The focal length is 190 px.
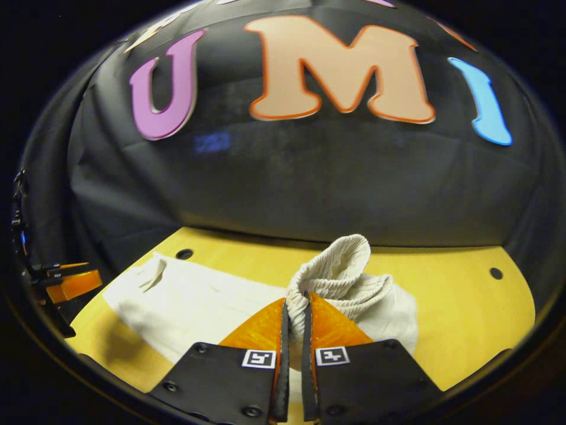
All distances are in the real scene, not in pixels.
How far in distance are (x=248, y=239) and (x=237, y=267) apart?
0.367 ft

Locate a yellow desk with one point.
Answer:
(464, 319)

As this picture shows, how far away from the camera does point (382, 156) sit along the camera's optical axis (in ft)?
0.890

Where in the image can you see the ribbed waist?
(338, 277)

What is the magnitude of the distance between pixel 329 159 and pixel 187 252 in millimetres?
432

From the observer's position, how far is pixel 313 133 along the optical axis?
0.881 ft

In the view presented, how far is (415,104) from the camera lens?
193 mm

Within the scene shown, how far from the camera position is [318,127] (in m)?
0.261

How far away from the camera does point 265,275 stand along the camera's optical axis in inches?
14.65

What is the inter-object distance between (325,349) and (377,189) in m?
0.316

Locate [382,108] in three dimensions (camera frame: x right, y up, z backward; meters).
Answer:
(0.146, 0.180, -0.216)

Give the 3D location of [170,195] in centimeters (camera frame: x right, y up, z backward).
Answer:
(-30.0, 5.2, -43.6)

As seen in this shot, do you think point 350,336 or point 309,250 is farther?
point 309,250

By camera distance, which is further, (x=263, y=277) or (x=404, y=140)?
(x=263, y=277)

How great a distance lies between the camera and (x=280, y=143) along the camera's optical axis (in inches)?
11.50

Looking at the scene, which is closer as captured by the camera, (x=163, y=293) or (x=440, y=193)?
(x=163, y=293)

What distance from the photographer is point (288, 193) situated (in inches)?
13.85

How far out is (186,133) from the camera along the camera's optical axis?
1.035 ft

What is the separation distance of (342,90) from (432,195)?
294 mm
